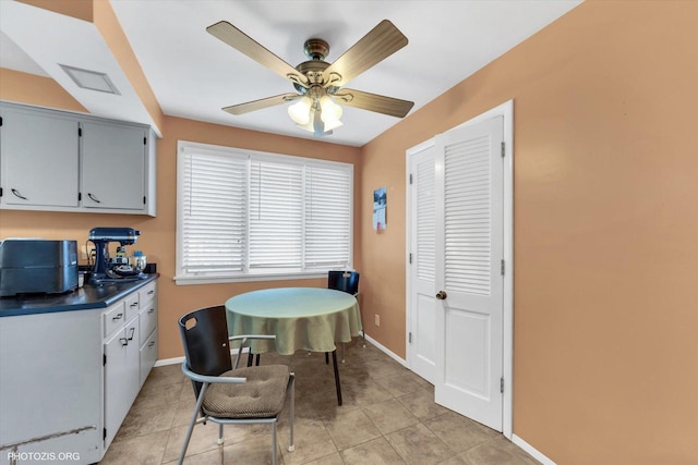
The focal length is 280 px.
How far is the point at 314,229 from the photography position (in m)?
3.78

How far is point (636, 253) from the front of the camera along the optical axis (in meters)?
1.34

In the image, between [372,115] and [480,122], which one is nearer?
[480,122]

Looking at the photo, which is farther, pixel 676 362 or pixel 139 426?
pixel 139 426

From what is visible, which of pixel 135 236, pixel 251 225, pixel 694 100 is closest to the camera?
pixel 694 100

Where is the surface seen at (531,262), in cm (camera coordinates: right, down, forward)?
(120, 20, 182)

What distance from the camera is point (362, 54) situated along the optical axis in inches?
56.8

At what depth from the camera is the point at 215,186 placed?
3.24 metres

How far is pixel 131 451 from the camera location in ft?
5.83

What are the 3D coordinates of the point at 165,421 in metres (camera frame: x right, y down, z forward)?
(-1.38, 1.42, 2.07)

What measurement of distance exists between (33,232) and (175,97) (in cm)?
176

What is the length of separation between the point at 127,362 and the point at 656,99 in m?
3.52

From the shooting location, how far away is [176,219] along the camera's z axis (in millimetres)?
3062

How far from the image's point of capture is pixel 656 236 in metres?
1.28

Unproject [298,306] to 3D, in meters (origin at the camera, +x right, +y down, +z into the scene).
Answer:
(-0.42, 0.61, 2.26)

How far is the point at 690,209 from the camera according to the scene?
1.19 metres

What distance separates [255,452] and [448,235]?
2.07m

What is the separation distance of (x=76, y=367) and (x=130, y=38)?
2102mm

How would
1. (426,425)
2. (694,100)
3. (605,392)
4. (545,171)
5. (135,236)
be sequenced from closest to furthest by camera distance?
1. (694,100)
2. (605,392)
3. (545,171)
4. (426,425)
5. (135,236)

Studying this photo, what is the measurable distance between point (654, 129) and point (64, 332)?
3.25 metres

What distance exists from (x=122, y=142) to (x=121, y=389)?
213 centimetres

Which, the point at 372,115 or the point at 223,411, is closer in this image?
the point at 223,411

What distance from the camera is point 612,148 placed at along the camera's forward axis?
56.5 inches
